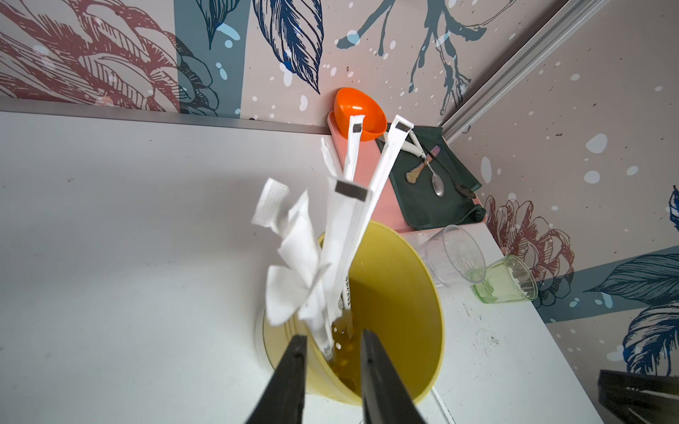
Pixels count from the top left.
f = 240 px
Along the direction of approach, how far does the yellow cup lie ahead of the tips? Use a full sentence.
Moving straight along its axis, the tool tip reaches the level of the yellow cup after 100 millimeters.
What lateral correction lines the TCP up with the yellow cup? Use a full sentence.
Compared with the fingertips, the yellow cup sits off to the side by 55 millimeters right.
